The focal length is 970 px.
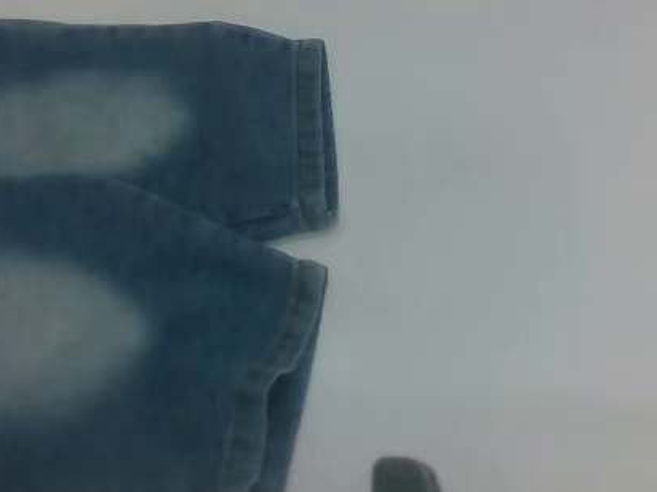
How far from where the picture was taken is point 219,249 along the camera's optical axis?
1.777ft

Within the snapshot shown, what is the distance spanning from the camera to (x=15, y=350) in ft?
1.605

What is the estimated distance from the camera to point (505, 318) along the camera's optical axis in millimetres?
536

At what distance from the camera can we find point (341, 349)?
51.9 cm

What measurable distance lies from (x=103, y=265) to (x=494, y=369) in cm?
21.7

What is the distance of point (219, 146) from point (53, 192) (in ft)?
0.352

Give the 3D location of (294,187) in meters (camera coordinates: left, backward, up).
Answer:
(0.020, -0.585, 0.035)

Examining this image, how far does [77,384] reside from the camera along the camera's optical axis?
0.478 meters

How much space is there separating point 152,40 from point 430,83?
0.193m

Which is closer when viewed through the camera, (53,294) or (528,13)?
(53,294)

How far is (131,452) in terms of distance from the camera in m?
0.456

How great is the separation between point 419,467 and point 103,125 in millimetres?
299

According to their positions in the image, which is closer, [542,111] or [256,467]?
[256,467]

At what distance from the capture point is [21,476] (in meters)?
0.444

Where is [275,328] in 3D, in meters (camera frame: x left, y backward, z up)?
(0.028, -0.516, -0.044)

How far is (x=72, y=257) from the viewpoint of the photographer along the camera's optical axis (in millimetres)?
528

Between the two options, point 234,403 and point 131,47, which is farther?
point 131,47

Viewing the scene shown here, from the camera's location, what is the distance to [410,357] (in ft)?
1.697

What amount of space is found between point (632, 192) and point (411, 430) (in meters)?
0.221

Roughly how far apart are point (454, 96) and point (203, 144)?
17.5 centimetres

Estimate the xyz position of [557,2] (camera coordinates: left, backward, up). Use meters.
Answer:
(-0.167, -0.728, 0.179)
